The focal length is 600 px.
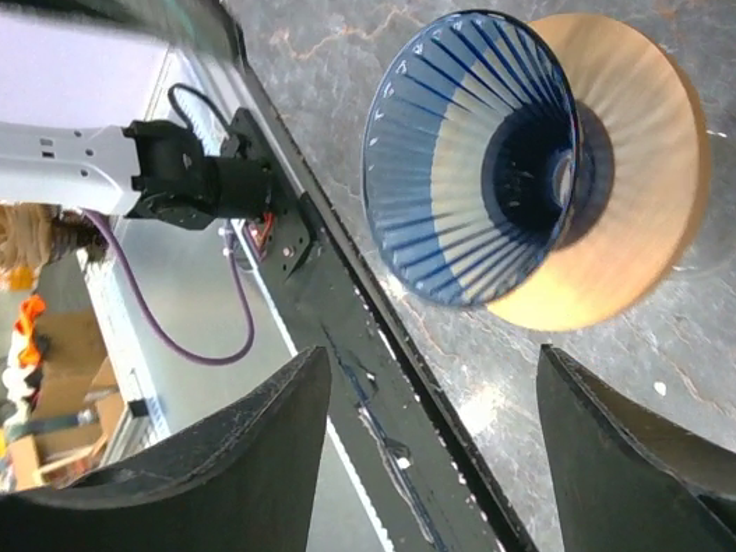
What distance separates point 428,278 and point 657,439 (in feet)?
0.447

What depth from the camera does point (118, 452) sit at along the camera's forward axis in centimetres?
96.7

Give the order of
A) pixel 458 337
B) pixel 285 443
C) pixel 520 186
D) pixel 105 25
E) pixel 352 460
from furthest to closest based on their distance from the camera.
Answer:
pixel 352 460, pixel 458 337, pixel 520 186, pixel 105 25, pixel 285 443

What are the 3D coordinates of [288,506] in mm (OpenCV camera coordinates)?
(-14, 41, 109)

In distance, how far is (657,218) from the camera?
0.194 metres

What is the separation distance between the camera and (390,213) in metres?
0.232

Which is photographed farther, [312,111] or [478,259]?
[312,111]

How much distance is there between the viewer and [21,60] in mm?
776

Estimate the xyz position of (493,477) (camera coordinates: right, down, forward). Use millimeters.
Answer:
(99, 157, 457)

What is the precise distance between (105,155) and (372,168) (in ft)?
1.214

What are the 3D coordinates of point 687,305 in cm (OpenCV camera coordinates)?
(18.2, 1.7, 32.2)

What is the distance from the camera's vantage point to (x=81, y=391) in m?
2.989

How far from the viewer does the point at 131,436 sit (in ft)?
3.120

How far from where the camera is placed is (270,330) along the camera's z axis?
2.183ft

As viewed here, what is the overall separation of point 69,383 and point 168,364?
2318 millimetres

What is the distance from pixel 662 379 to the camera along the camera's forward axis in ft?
1.097

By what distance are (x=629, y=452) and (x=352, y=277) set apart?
0.481 metres

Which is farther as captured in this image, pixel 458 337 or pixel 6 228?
pixel 6 228

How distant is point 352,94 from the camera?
548 millimetres

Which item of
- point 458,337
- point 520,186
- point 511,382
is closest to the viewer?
point 520,186

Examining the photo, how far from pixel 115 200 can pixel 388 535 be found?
0.371 metres

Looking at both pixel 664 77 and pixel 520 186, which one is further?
pixel 520 186

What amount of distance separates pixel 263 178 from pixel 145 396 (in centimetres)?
48.0
